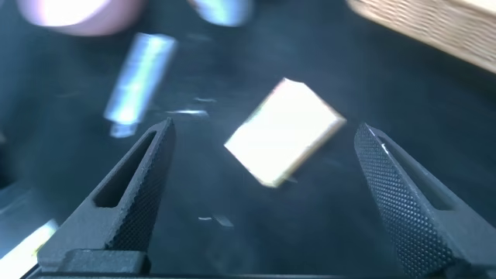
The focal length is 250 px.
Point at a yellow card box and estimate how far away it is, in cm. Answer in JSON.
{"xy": [293, 121], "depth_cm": 25.6}
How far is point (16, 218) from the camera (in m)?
0.416
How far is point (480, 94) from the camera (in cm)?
21.7
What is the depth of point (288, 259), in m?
0.251
